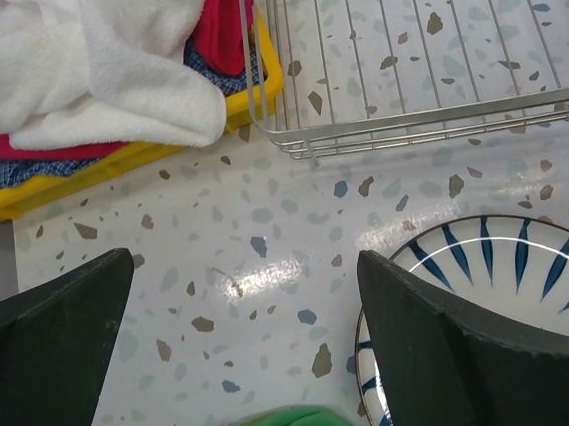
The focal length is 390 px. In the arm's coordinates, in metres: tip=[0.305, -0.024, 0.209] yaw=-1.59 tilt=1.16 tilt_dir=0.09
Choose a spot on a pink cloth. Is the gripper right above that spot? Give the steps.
Pink cloth: pixel (217, 35)
Spot straight below the gripper: (311, 287)
Offset right in the image ≈ -0.065 m
Offset up in the image ≈ 0.215 m
Image right, in the arm's axes = (cos(yaw), sin(yaw)) = (cos(-1.59), sin(-1.59)) = (-0.019, -1.000)
Image up, in the arm's axes = (-sin(yaw), cos(yaw)) = (1.000, -0.019)
Move = offset right · image right + offset up · image up = -0.065 · (-0.019, -1.000) + 0.215 · (1.000, -0.019) = (0.216, 0.061) m
New position = tip + move = (0.305, -0.024) + (0.216, 0.061) = (0.521, 0.037) m
Distance to move = √(0.216² + 0.061²) = 0.224 m
Lined up (within 0.02 m)? 0.224 ≥ 0.02, so no
